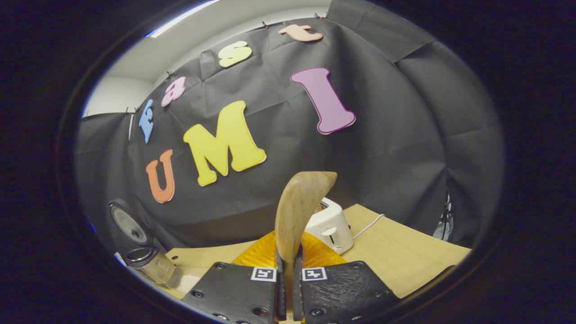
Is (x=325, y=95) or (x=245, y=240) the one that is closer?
(x=325, y=95)

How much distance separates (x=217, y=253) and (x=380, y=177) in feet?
2.668

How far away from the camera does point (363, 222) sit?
454mm

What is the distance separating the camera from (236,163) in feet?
1.807

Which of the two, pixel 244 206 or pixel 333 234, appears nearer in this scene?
pixel 333 234

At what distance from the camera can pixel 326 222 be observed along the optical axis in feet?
1.044

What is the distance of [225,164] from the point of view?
56.1cm

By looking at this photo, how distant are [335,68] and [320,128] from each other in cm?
34.1

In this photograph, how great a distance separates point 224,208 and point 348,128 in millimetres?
610

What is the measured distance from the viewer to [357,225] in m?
0.453

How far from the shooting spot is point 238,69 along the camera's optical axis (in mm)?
532

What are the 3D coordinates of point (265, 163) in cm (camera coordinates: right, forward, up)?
(-7.2, 53.3, 5.2)

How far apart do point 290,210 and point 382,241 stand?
1.319 feet

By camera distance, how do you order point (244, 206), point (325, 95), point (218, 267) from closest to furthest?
1. point (218, 267)
2. point (325, 95)
3. point (244, 206)

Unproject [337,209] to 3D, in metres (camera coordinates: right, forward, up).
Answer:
(0.129, 0.342, -0.093)

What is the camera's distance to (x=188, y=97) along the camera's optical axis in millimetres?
577

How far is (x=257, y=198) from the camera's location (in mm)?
559
